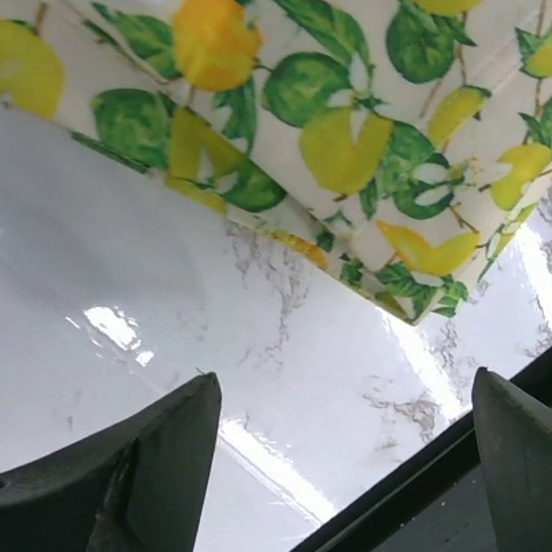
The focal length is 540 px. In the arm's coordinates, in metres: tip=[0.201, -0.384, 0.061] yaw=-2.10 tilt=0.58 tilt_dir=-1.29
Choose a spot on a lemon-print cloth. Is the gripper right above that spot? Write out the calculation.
Lemon-print cloth: pixel (380, 129)
Where the gripper would land: (285, 312)
Offset right in the image ≈ 0.016 m
Offset up in the image ≈ 0.065 m
Image right, in the arm's axes = (cos(yaw), sin(yaw)) = (cos(-2.10), sin(-2.10)) = (-0.505, -0.863)
Image up, in the arm's axes = (-sin(yaw), cos(yaw)) = (0.863, -0.505)
Move = offset right × image right + offset up × image up = 0.016 × (-0.505, -0.863) + 0.065 × (0.863, -0.505) = (0.048, -0.047) m
New position = tip + move = (0.201, -0.384) + (0.048, -0.047) = (0.249, -0.431) m
Distance to move = √(0.048² + (-0.047)²) = 0.067 m
Lined up (within 0.02 m)? 0.067 ≥ 0.02, so no
